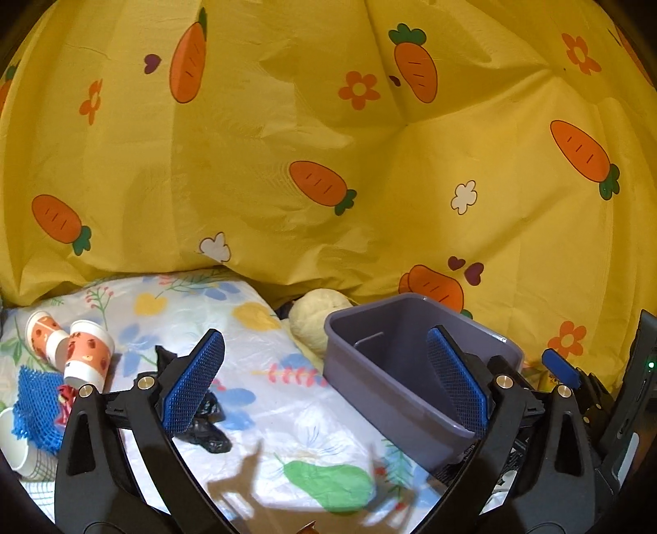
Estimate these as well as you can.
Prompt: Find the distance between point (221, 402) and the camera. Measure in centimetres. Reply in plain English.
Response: Along the camera's viewing axis, point (221, 402) is 23.1cm out.

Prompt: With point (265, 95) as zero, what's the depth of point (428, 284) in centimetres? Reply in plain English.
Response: Compared with point (265, 95), point (428, 284) is farther from the lens by 11.3cm.

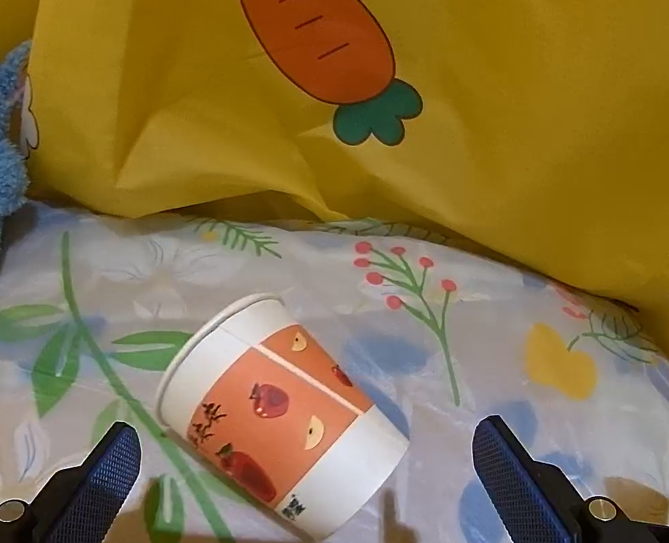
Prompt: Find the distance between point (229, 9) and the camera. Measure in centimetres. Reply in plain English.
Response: Along the camera's viewing axis, point (229, 9) is 22.3cm out.

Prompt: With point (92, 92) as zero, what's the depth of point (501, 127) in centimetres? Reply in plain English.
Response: Compared with point (92, 92), point (501, 127) is farther from the lens by 6.6cm.

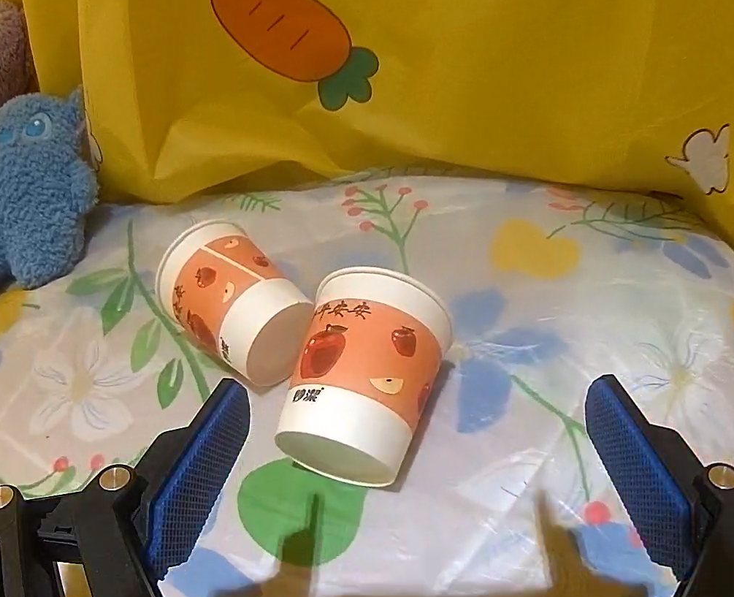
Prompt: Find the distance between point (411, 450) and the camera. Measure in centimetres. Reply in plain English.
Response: Along the camera's viewing axis, point (411, 450) is 20.7cm out.

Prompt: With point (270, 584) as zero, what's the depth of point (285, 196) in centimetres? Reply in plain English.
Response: Compared with point (270, 584), point (285, 196) is farther from the lens by 21.7cm.

